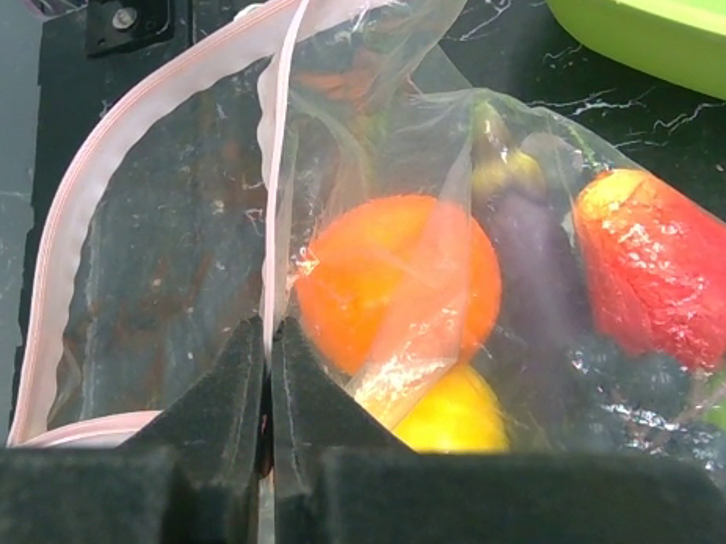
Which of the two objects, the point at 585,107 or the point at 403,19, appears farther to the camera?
the point at 585,107

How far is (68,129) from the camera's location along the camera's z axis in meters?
0.453

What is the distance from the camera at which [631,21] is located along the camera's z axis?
0.313 metres

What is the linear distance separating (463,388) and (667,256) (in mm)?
80

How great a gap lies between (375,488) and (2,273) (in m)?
0.454

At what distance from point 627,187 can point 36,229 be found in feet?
1.167

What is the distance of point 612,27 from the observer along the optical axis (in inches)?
13.04

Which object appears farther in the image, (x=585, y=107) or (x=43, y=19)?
(x=43, y=19)

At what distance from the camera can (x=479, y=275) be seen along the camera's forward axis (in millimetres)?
248

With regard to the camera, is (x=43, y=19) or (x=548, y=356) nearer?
(x=548, y=356)

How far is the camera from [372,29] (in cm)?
18.8

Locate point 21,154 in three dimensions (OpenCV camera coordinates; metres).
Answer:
(-0.244, -0.084, 0.456)

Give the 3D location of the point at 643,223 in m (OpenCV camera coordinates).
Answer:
(0.094, -0.017, 0.242)

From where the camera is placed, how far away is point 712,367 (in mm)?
233

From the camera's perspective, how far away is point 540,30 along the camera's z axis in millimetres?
399

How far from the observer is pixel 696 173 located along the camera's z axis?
13.76 inches

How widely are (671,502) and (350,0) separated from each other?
168mm

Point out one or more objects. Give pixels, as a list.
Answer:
- zip-top bag (152, 221)
